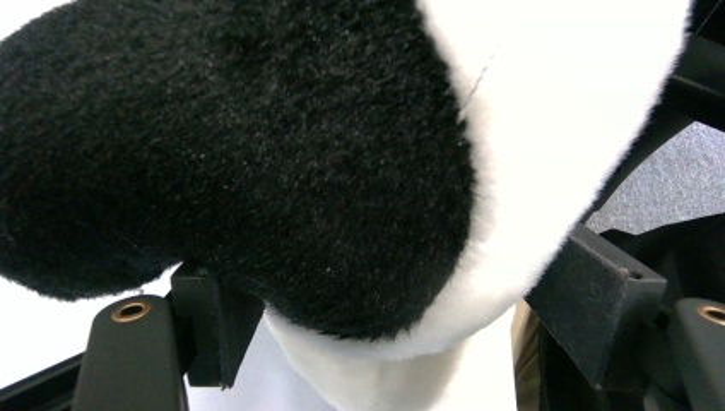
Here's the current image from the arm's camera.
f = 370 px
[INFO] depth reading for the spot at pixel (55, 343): 20.4 cm
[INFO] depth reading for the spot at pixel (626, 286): 6.7 cm
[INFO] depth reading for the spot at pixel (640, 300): 6.8 cm
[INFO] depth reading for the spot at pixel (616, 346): 7.1 cm
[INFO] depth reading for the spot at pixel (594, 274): 7.4 cm
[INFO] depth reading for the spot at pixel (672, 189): 118.2 cm
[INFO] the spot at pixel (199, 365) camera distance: 7.7 cm
